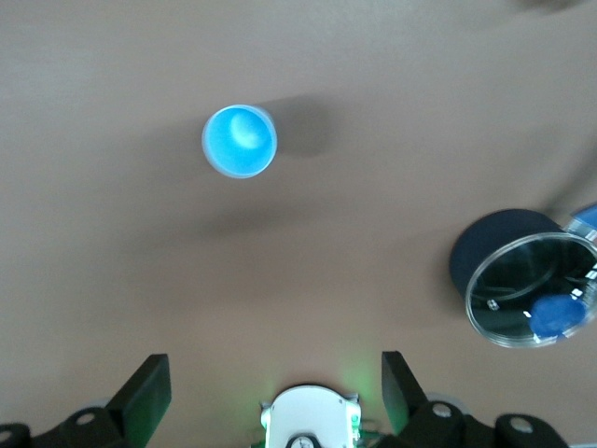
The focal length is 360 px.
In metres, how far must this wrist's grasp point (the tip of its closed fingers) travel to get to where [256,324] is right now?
0.45

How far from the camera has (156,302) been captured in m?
0.58

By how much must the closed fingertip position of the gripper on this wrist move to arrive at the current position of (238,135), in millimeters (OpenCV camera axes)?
(-67, -172, 287)

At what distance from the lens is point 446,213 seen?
49.7cm

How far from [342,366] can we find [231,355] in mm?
194

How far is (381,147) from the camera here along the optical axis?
462 mm

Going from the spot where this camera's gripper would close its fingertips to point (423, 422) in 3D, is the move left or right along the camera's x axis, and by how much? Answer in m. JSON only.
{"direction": "right", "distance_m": 0.045}

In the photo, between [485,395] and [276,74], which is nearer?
[276,74]

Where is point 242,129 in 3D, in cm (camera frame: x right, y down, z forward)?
(-7.3, -11.9, 44.8)

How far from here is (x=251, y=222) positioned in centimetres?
51.4

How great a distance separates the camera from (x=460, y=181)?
0.48 meters

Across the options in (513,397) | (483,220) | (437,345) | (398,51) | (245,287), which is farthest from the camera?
(513,397)

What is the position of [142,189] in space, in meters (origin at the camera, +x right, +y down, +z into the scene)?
(-0.220, -0.049, 0.499)

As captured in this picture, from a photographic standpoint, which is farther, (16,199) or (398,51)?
(16,199)

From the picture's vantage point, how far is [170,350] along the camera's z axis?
0.62 meters

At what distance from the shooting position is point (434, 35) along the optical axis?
40.5cm

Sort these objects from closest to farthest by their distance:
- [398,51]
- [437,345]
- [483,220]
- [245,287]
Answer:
[398,51], [483,220], [245,287], [437,345]

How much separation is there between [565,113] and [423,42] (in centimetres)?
19.7

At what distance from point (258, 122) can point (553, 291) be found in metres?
0.44

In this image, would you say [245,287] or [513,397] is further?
[513,397]

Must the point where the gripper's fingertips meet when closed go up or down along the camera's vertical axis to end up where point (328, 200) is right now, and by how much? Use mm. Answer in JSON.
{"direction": "up", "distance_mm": 94}

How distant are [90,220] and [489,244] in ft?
1.79

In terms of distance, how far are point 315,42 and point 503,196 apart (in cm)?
31.5

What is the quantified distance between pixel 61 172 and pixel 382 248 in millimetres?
462

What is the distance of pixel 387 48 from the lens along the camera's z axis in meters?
0.41

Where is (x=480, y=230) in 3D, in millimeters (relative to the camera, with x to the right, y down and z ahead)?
(240, 6, 480)

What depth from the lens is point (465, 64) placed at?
41.6 centimetres
